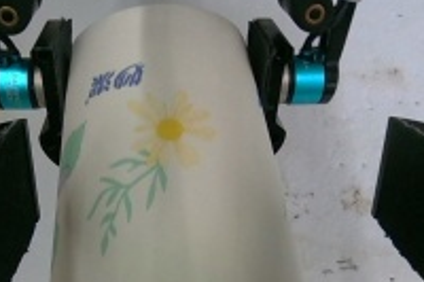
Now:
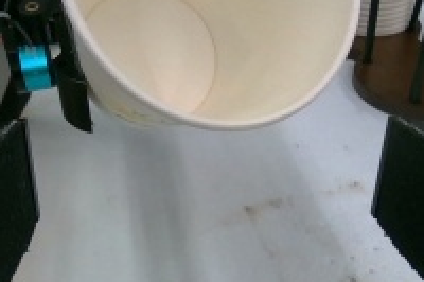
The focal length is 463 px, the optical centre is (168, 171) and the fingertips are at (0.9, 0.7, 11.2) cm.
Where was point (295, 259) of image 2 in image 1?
[304, 156]
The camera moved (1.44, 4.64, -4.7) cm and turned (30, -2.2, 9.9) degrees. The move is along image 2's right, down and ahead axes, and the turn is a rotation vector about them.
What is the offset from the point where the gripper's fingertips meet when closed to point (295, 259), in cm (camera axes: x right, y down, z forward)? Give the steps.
Same point in image 1: (304, 156)
Lens distortion: small
Corrected for the turn = (304, 156) rotated by (-30, 2.2, -9.9) degrees = (359, 389)
Disparity in y = 389 - 259 = 130 px
Pixels from centre = 389 - 171 = 218 px
Depth = (focal length × move down - pixels from centre × move ahead) / disparity = (463 × 4.64 - 218 × (-4.7)) / 130 = (2148.32 - (-1024.6)) / 130 = 3172.92 / 130 = 24.4 cm
Right of the camera = (x - centre x) × depth / focal length = (295 - 168) × 24.4 / 463 = 6.7 cm
Down from the camera = (y - centre y) × depth / focal length = (259 - 171) × 24.4 / 463 = 4.6 cm
Offset = (right, down, depth) - fingertips = (6.7, 4.6, 24.4) - (0.9, 0.7, 11.2) = (5.8, 3.9, 13.2) cm
Is that point where the fingertips would close? no
